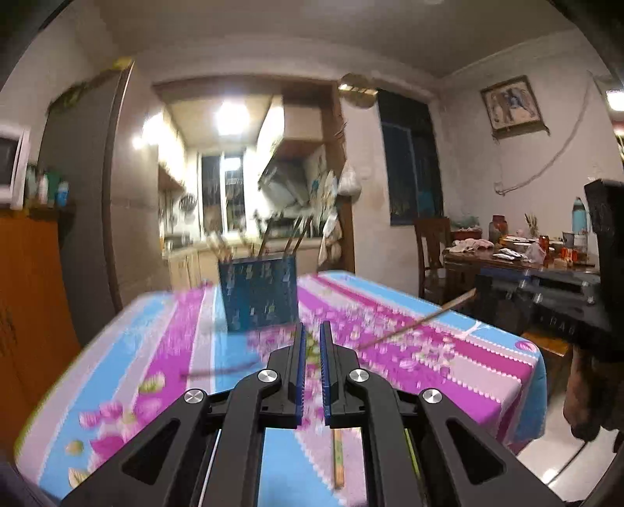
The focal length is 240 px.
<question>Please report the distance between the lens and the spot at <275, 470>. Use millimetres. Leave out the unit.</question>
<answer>146</answer>
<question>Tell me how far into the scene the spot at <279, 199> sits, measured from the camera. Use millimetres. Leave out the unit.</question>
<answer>2997</answer>
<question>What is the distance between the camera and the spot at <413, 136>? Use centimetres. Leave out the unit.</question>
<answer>195.5</answer>
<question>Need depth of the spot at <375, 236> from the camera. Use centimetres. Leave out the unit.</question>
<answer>180.4</answer>
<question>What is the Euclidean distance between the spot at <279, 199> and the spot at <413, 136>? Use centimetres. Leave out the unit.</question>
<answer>179.9</answer>
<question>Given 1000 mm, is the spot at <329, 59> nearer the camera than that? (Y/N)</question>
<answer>N</answer>
